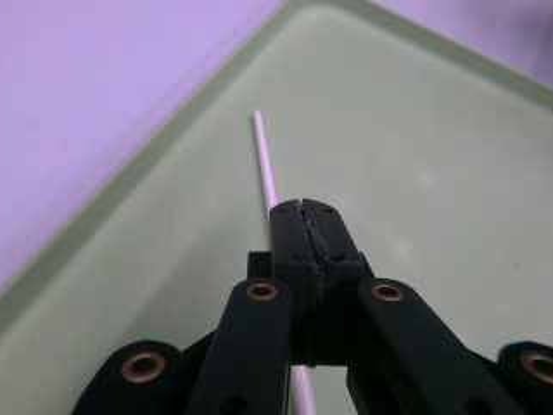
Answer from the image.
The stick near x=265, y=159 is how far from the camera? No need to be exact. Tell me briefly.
The scene depth at the stick near x=265, y=159 is 18 cm.

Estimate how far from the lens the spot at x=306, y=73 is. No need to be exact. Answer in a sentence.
The camera is separated from the spot at x=306, y=73 by 22 cm.

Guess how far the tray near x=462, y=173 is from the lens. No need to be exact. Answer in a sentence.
Relative to the camera, the tray near x=462, y=173 sits at a depth of 20 cm.

